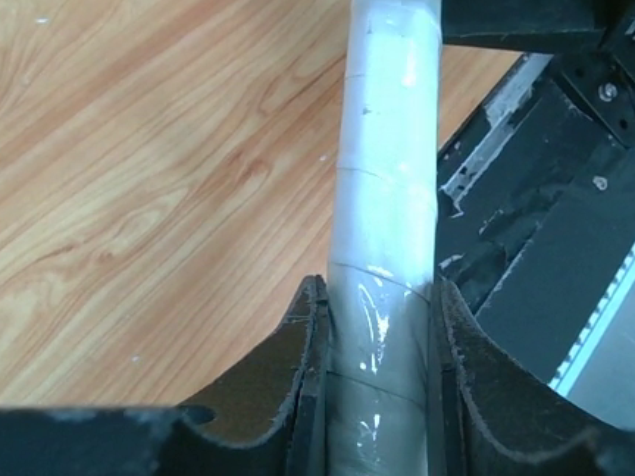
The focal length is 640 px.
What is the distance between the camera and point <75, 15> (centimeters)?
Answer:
27.3 centimeters
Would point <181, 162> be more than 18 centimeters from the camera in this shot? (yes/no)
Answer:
Yes
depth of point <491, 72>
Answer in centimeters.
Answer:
33.7 centimeters
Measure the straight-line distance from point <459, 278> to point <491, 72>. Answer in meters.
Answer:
0.117 meters
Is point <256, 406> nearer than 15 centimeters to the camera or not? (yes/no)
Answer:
Yes
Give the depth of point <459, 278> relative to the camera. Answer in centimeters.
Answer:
30.9 centimeters
